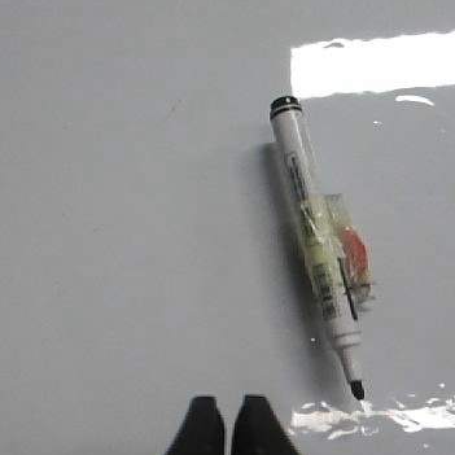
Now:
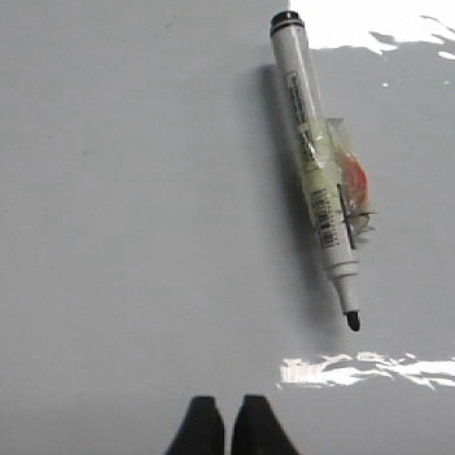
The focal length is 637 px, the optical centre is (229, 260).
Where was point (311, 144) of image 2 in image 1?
[312, 220]
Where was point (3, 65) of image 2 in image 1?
[23, 146]
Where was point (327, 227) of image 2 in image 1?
[329, 299]
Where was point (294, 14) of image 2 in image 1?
[293, 99]
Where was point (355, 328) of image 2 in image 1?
[360, 397]
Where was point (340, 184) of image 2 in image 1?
[340, 258]
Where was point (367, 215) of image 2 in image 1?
[368, 286]
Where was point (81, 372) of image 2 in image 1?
[91, 440]
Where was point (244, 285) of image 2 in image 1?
[250, 353]
